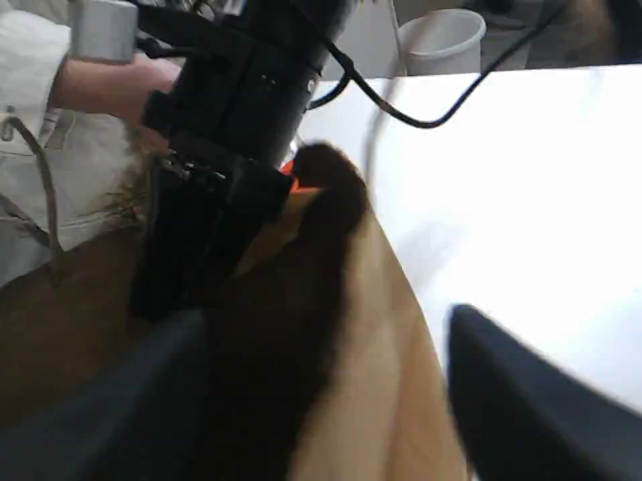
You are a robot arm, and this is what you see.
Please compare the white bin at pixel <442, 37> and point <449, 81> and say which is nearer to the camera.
Point <449, 81>
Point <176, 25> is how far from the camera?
Approximately 252mm
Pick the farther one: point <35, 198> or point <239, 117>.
Point <35, 198>
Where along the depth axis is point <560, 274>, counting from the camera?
Approximately 485mm
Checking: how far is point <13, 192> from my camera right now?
Approximately 520mm
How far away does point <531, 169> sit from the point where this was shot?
Approximately 580mm
